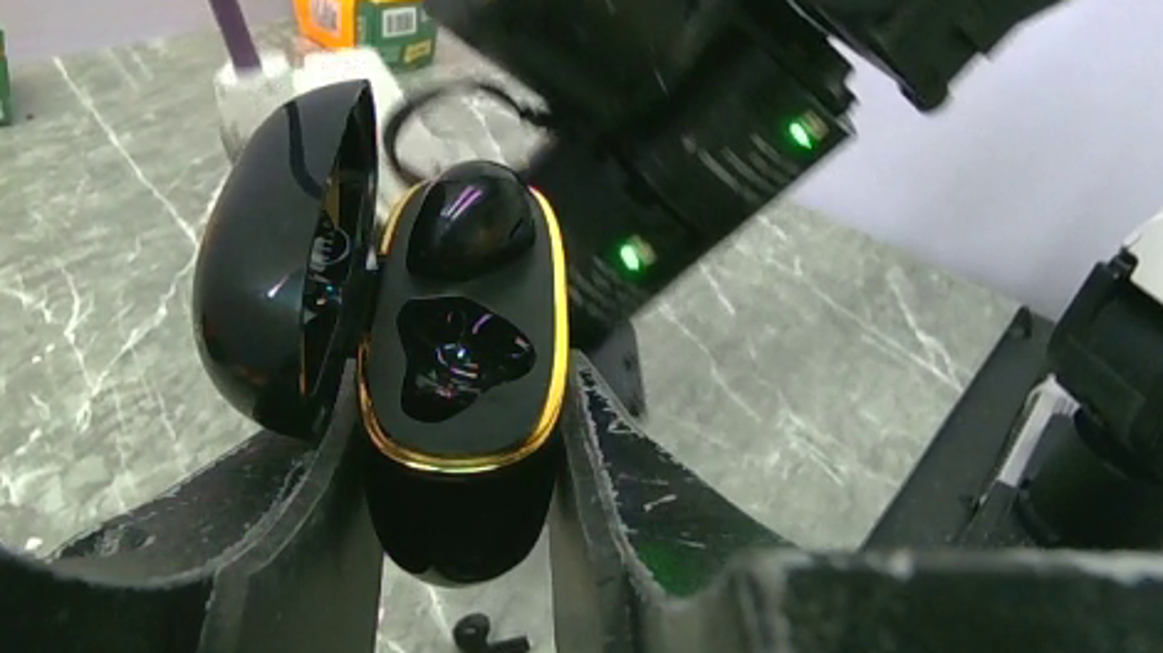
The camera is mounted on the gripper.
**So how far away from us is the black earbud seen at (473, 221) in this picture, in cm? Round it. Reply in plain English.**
The range from the camera to the black earbud seen at (473, 221) is 12 cm.

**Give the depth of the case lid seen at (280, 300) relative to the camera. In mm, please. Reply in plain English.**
In camera coordinates, the case lid seen at (280, 300) has a depth of 92 mm.

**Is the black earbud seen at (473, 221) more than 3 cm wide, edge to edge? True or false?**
False

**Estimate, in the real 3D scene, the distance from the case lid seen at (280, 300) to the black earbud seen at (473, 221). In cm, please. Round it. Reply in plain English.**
From the case lid seen at (280, 300) to the black earbud seen at (473, 221) it is 3 cm.

